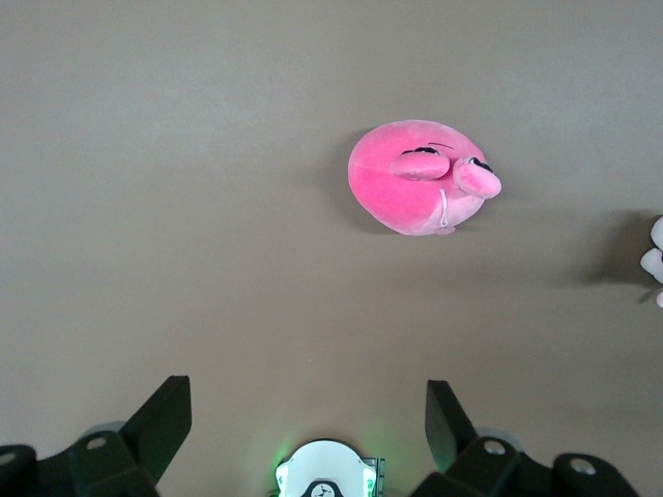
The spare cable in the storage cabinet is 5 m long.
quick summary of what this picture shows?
A robot gripper's black jaws and a white device with a green glow are at the bottom edge, facing a plain grey-beige surface with a round pink plush toy and part of a white object at the right edge.

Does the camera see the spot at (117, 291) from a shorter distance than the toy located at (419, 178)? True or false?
False.

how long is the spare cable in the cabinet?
The spare cable is 5 m long.

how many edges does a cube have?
A cube has 12 edges.

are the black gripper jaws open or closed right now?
The gripper jaws are open.

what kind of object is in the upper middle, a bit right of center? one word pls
Plush

